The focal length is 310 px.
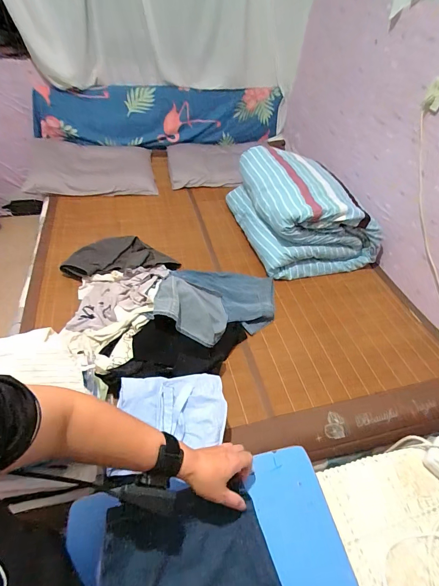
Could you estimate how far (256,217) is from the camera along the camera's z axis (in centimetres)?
148.4

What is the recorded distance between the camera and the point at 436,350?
3.824ft

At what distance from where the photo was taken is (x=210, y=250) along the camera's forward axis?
1643mm

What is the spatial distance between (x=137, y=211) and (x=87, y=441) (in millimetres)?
1539

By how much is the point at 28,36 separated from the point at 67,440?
6.445ft

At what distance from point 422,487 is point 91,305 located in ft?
3.563

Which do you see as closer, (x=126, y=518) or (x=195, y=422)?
(x=126, y=518)

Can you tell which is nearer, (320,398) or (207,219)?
(320,398)

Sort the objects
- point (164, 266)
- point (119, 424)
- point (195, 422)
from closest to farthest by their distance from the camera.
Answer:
point (119, 424) < point (195, 422) < point (164, 266)

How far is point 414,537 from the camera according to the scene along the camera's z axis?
498 millimetres

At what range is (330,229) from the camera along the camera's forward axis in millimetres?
1286

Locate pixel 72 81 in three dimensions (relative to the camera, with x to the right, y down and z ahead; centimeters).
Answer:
(-81.5, -117.4, 173.4)

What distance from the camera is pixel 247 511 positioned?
47.0 cm

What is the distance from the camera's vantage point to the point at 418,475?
560 millimetres

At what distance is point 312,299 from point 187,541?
102.4 centimetres

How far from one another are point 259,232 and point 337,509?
1.172 metres

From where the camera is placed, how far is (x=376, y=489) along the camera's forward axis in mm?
545

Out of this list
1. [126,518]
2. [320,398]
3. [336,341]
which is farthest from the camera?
[336,341]

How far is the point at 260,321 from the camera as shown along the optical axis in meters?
1.193

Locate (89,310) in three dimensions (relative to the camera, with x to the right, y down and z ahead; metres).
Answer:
(-0.487, 0.067, 1.161)

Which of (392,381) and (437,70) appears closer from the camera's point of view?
(392,381)

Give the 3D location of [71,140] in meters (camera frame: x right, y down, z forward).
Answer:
(-0.916, -0.946, 1.930)

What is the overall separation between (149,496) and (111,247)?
1.131 m
